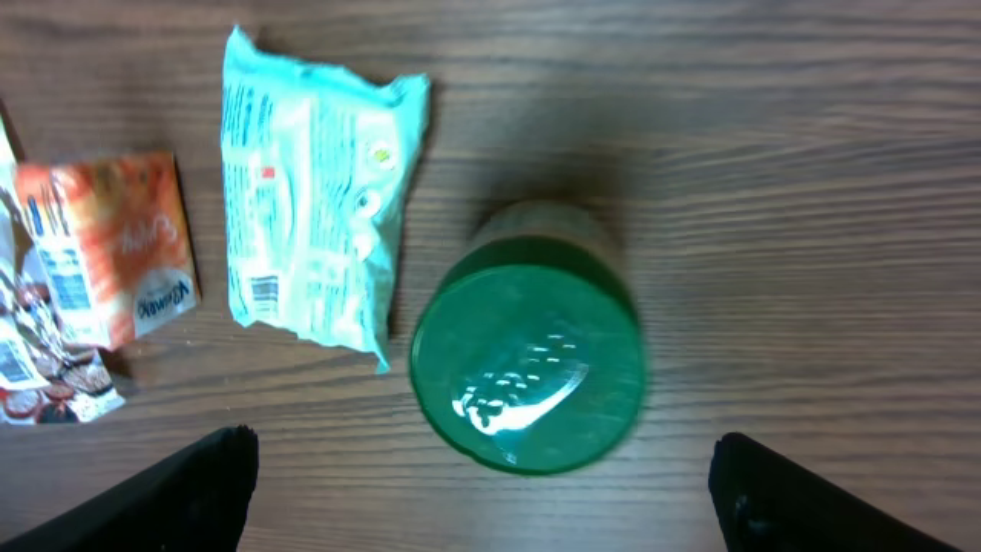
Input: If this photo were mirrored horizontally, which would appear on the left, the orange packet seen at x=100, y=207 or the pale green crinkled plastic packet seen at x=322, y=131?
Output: The pale green crinkled plastic packet
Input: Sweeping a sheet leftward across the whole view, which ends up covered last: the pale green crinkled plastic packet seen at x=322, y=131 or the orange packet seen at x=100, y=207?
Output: The orange packet
